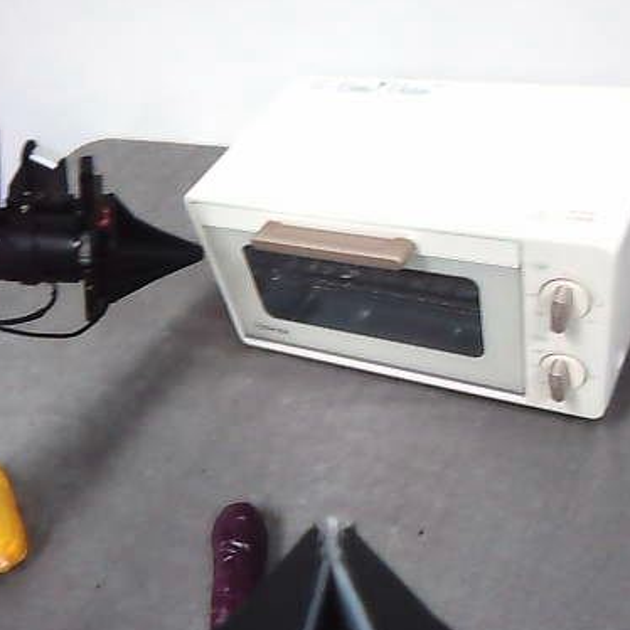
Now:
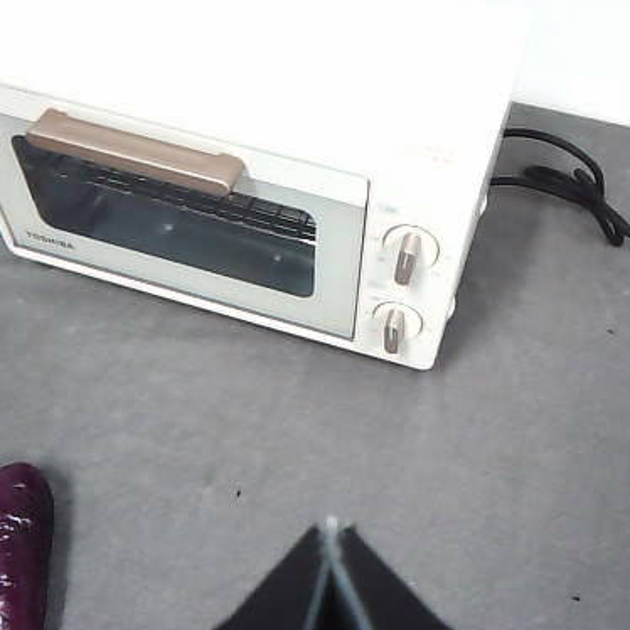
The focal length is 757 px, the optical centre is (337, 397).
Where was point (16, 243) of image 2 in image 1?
[246, 334]
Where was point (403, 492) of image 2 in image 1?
[577, 533]
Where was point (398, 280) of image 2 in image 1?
[554, 329]
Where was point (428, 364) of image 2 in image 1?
[598, 413]
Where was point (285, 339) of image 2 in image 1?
[465, 399]
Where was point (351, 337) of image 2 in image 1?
[522, 392]
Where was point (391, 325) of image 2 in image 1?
[554, 374]
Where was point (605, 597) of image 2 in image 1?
out of view
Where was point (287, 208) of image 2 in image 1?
[454, 278]
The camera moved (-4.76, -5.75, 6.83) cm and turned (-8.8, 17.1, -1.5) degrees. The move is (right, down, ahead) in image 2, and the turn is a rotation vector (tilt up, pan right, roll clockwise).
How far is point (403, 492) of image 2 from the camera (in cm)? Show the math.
In image 1: (577, 533)
Lens distortion: small
Without the rotation = (577, 533) rotated by (8.8, -17.1, 1.5) degrees = (339, 414)
Shift in y = 414 - 492 = -78 px
Pixels from centre = 414 - 397 = 17 px
Depth = (focal length * move down - pixels from centre * move ahead) / shift = (757 * (-5.75) - 17 * 6.83) / (-78) = (-4352.75 - 116.11) / (-78) = -4468.86 / (-78) = 57.3 cm
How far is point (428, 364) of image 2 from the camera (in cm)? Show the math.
In image 1: (598, 413)
Lens distortion: small
Without the rotation = (598, 413) rotated by (8.8, -17.1, 1.5) degrees = (364, 301)
Shift in x = 364 - 428 = -64 px
Pixels from centre = 364 - 337 = 27 px
Depth = (focal length * move right - pixels from centre * move ahead) / shift = (757 * (-4.76) - 27 * 6.83) / (-64) = (-3603.32 - 184.41) / (-64) = -3787.73 / (-64) = 59.2 cm
